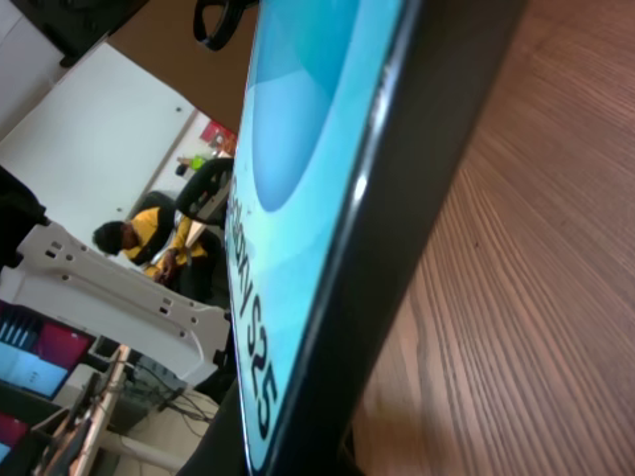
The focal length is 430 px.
**Distance, the surface at (110, 221) to the surface at (143, 192)?**
0.32 m

**what is distance of the surface at (82, 132) to the camera**
2.25 m

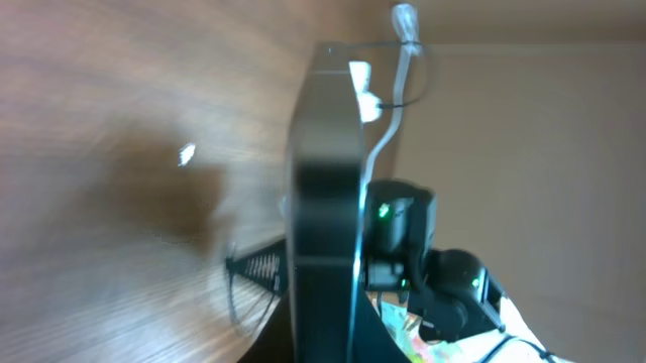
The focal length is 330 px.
**Distance, the surface at (214, 66) to the surface at (506, 71)?**
0.81 m

**what is distance of the surface at (624, 266) to the camera**
0.75 m

